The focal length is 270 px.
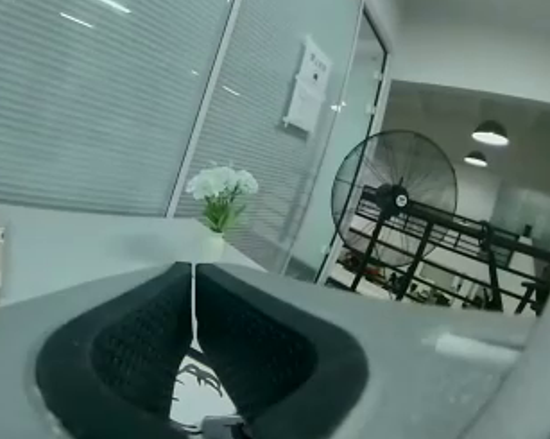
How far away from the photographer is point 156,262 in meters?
0.625

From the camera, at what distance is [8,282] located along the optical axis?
0.323 metres

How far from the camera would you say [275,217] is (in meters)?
1.596

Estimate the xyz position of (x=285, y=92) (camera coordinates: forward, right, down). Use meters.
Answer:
(1.216, 0.075, -0.595)

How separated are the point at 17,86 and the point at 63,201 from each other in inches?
13.73

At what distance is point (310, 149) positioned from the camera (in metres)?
1.624

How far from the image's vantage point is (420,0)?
2.219 m

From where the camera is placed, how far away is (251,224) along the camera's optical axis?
4.695 ft

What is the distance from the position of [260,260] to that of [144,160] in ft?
3.430

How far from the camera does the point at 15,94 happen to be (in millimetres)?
392

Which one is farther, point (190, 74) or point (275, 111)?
point (275, 111)

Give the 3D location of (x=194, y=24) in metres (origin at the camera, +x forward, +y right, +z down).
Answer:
(0.683, -0.230, -0.618)

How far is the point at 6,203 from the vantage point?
0.490 m

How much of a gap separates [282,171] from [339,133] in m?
0.729

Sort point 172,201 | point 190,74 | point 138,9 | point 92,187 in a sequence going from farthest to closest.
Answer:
point 172,201
point 190,74
point 92,187
point 138,9

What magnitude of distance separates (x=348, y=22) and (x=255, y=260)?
62.72 inches

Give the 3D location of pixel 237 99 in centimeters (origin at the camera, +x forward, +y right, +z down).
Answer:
(98.3, -13.2, -46.5)

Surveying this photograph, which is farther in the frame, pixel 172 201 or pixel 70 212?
pixel 172 201

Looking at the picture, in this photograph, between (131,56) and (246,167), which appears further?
(246,167)

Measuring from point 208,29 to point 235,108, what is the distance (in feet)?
1.092

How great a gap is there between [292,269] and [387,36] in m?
2.177

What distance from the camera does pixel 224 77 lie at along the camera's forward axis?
886mm

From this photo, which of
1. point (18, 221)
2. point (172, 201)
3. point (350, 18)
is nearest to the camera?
point (18, 221)
